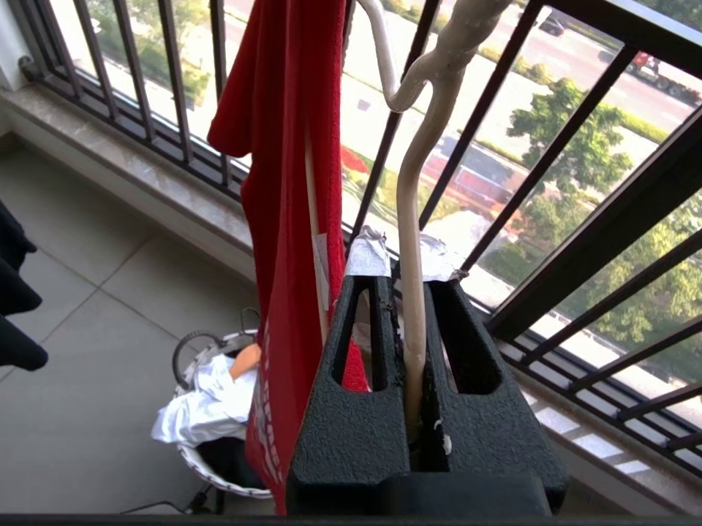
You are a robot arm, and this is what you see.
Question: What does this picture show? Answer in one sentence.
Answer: A black gripper holds a pale hanger on a high balcony with dark railings, next to a hanging red garment and above a round basket with white cloth in it, with trees and a road visible below.

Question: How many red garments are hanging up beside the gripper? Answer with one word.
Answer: One

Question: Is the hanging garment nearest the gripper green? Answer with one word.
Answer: No

Question: From where this photo was taken, how far away is the small round woven laundry basket located at 208,454, in cm? Format: JSON
Answer: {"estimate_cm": 90.1}

